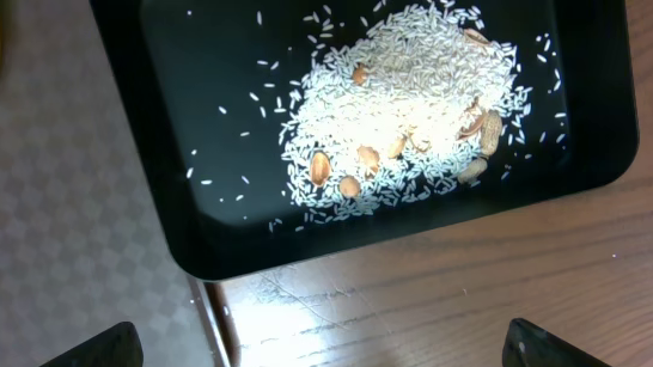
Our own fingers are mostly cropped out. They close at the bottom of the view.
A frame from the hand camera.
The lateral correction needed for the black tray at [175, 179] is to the left.
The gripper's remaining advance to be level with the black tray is 15.7 centimetres.
